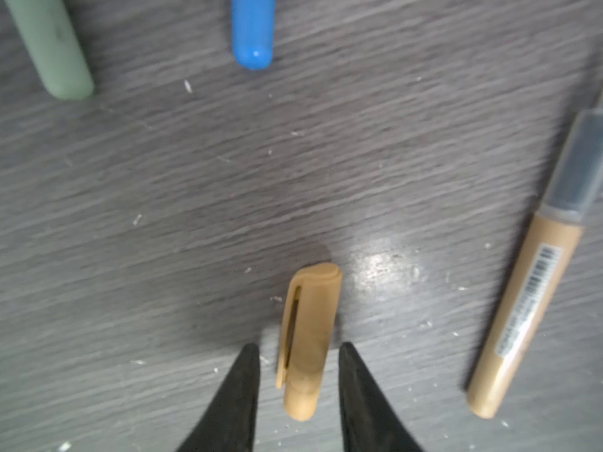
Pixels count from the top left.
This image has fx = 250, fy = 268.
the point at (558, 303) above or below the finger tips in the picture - above
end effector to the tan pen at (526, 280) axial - 0.6 centimetres
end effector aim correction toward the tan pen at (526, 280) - right: 7.9 centimetres, then up: 3.0 centimetres
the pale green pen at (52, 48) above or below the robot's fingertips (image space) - above
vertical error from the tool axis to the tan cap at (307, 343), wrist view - up: 1.2 centimetres
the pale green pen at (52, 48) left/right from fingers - left: 5.8 centimetres
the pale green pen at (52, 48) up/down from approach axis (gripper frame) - up: 9.4 centimetres
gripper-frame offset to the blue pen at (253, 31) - left: 1.0 centimetres, then up: 9.7 centimetres, then forward: 1.3 centimetres
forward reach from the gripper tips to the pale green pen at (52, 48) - 1.1 centimetres
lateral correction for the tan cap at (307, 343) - right: 0.4 centimetres
